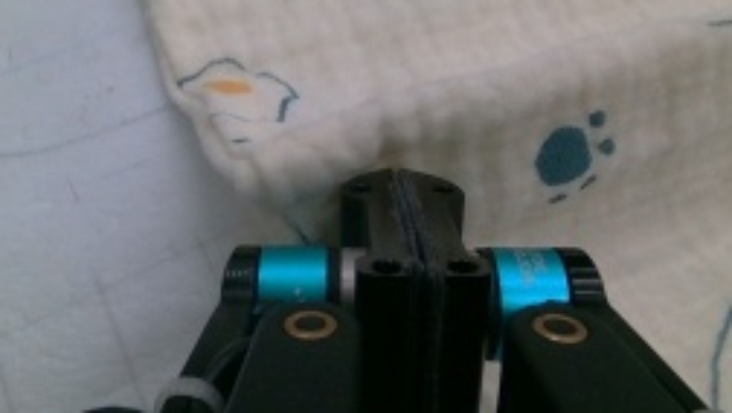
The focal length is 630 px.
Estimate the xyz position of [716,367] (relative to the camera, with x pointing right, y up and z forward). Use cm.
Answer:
(6.3, -2.9, 11.6)

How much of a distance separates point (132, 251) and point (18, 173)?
0.098 feet

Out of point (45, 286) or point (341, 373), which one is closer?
point (341, 373)

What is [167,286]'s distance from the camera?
0.11m

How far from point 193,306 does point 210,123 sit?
37 mm

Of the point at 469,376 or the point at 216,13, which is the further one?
the point at 216,13

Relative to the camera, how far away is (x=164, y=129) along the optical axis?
129 millimetres

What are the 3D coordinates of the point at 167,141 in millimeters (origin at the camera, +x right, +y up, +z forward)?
(-41, 14, 128)

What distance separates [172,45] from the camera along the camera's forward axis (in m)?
0.14

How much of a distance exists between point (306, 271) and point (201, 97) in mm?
65

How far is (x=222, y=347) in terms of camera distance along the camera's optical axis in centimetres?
7.3

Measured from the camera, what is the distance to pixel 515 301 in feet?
0.26

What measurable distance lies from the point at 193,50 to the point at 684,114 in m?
0.11

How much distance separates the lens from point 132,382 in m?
0.11

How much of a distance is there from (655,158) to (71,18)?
0.13 meters

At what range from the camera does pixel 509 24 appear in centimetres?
14.9

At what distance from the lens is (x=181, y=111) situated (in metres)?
0.13

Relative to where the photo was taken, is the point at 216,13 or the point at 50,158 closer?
the point at 50,158

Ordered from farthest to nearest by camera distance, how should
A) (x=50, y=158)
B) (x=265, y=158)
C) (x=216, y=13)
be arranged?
(x=216, y=13)
(x=50, y=158)
(x=265, y=158)

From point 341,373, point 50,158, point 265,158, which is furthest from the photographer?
point 50,158

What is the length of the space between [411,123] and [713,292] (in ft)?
0.22

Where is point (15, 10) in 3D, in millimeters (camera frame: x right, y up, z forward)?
(-81, 45, 141)

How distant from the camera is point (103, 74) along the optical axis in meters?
0.13
